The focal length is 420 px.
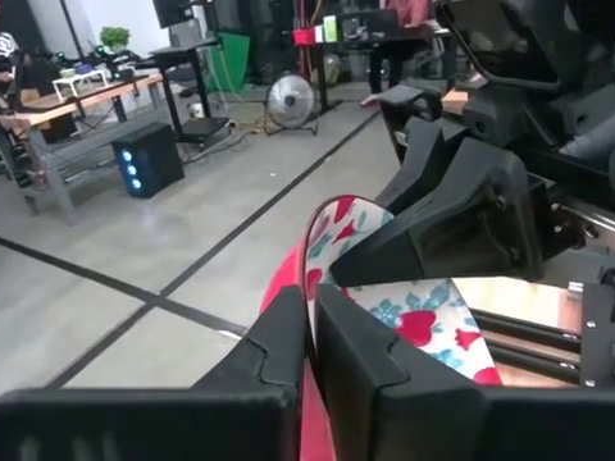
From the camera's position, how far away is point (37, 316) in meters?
2.119

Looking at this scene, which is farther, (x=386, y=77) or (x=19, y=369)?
(x=386, y=77)

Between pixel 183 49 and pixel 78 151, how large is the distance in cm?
144.5

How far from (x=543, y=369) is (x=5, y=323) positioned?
249.6 cm

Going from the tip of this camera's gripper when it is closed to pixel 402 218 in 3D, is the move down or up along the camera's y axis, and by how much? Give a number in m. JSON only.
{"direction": "up", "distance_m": 0.025}

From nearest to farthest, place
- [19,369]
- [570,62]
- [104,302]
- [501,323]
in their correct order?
[570,62] < [501,323] < [19,369] < [104,302]

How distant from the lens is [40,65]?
3.058 meters

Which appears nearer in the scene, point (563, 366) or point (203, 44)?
point (563, 366)

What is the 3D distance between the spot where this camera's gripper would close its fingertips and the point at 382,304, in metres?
0.070

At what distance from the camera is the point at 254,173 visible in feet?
11.209

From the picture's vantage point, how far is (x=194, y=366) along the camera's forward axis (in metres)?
1.709

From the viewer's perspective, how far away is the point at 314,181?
3151mm

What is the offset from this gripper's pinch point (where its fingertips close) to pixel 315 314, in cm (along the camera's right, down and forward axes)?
(0.1, -0.1, -1.4)

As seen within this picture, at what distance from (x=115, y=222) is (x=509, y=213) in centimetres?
318.8

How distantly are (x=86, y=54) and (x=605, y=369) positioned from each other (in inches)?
165.36

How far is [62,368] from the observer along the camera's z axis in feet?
5.837

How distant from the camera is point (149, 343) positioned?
186.0 centimetres

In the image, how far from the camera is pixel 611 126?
154 mm

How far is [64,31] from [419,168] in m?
4.831

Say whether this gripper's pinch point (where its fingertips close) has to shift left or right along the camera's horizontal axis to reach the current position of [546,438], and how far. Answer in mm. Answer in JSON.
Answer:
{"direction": "right", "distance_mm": 20}

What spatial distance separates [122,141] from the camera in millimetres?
3072

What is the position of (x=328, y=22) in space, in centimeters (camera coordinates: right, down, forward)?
(19.5, -198.3, 398.7)

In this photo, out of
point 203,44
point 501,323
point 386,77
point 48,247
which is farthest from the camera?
point 386,77

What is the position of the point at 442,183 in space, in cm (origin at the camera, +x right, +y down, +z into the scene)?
(5.3, -1.8, 16.8)

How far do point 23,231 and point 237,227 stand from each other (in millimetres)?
1776

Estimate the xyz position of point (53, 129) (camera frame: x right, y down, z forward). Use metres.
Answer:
(-2.018, -0.800, 3.126)
